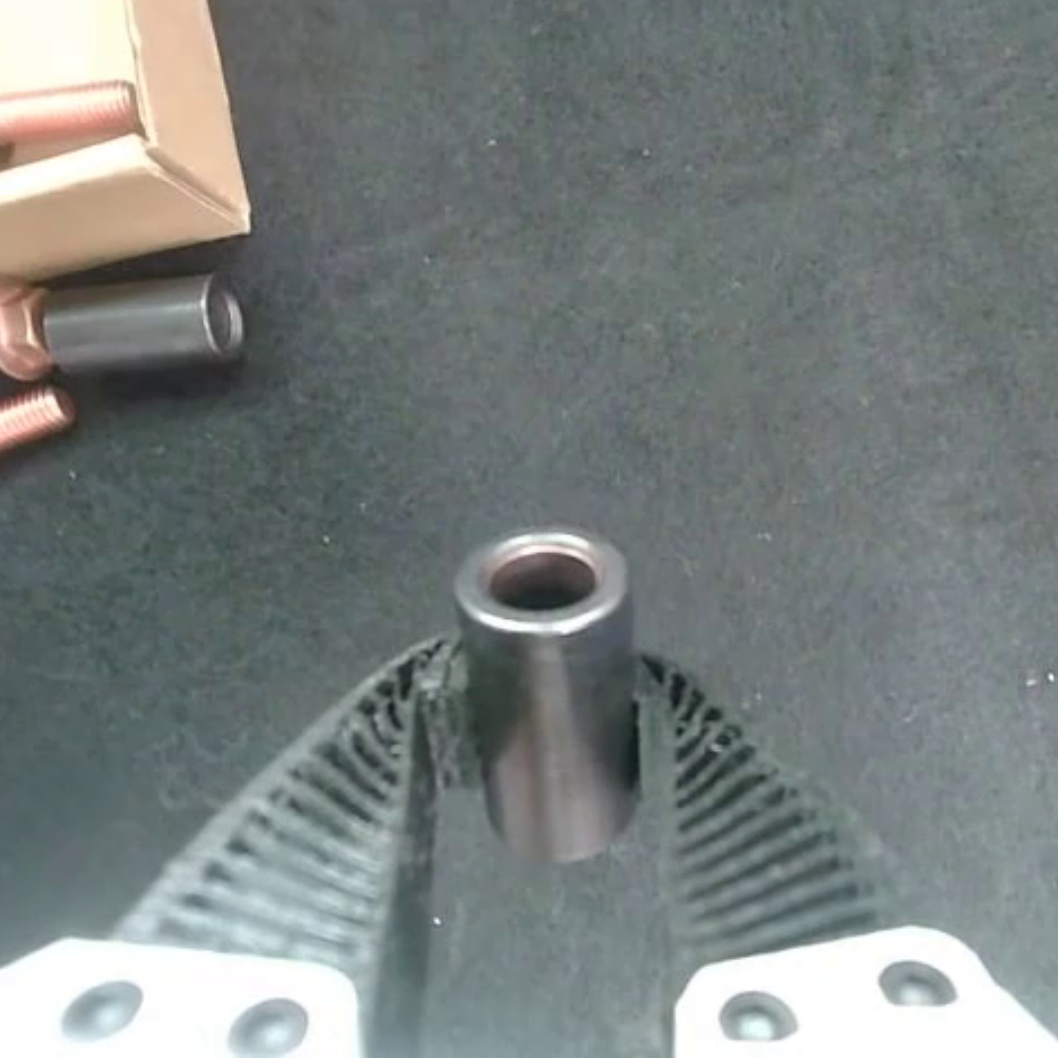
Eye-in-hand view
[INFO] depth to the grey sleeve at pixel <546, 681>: 10.9 centimeters
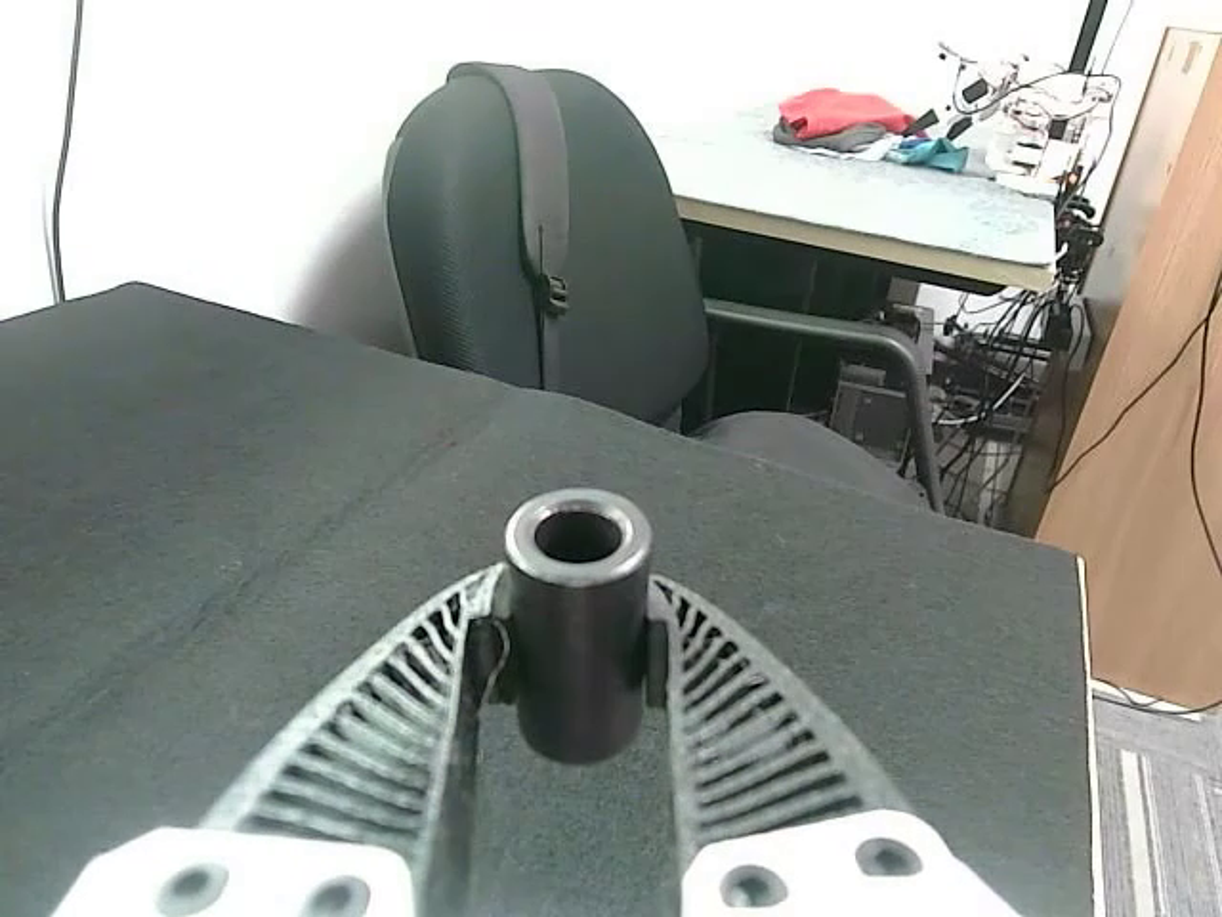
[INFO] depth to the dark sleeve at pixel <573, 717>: 12.4 centimeters
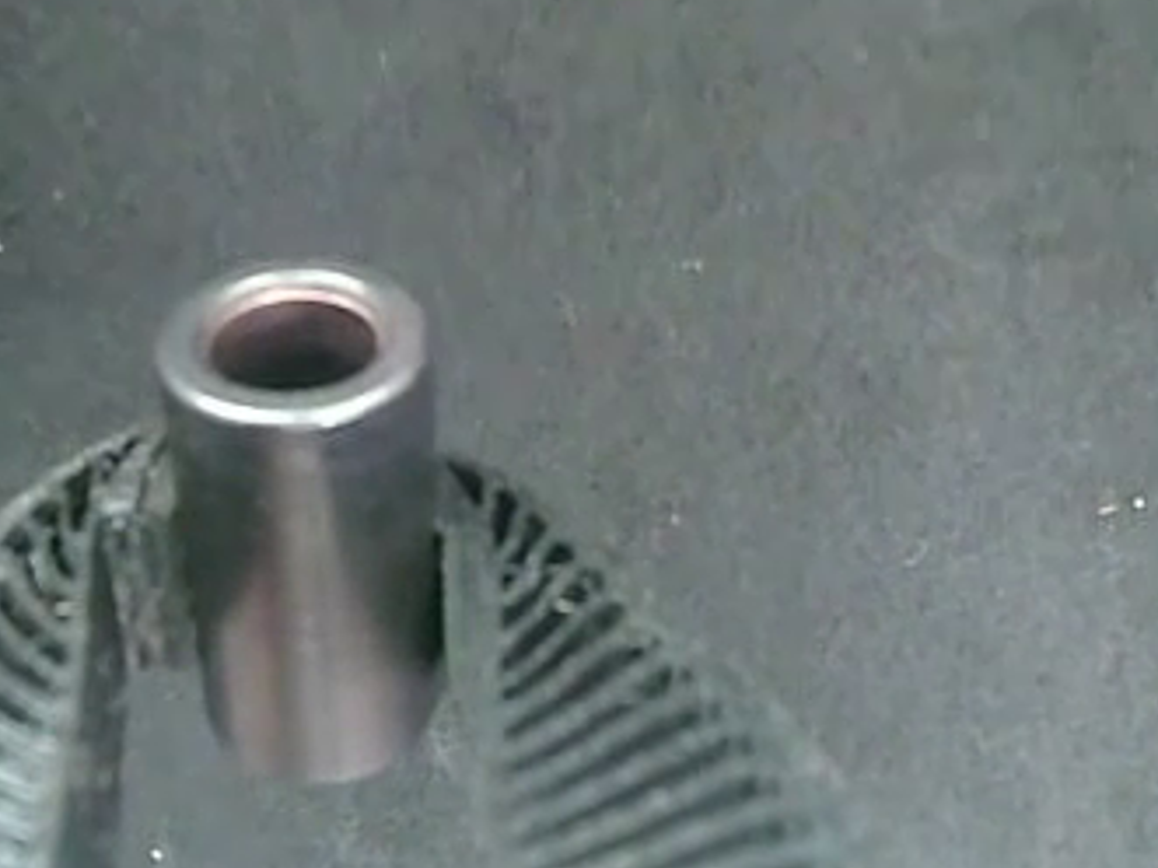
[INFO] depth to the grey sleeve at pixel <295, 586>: 11.3 centimeters
